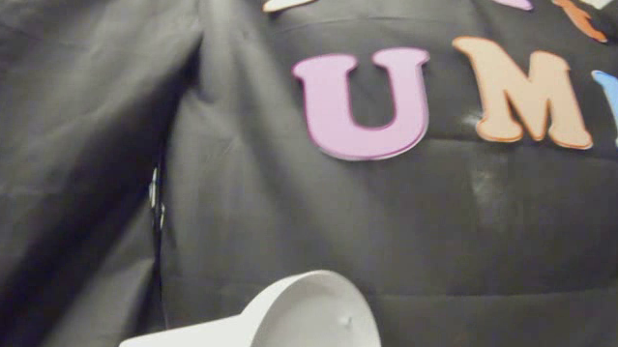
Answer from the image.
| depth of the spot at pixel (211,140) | 29 in |
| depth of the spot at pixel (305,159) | 27 in |
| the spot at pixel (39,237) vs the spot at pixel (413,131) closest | The spot at pixel (39,237) |
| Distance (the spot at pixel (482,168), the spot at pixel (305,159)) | 15 in |
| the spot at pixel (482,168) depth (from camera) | 23 in |
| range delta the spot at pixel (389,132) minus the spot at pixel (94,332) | 10 in |
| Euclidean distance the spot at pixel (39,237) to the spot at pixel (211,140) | 18 in |
